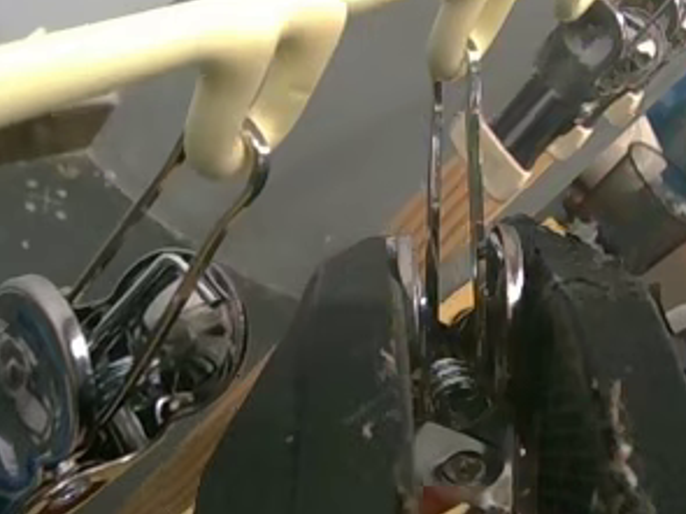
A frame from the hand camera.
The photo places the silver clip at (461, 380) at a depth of 3.8in.
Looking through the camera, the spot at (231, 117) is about 3.4in away.
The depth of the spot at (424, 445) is 4.0in.
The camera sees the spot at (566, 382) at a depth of 3.0in.
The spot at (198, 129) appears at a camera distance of 3.5in.
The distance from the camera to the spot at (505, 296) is 3.6in.
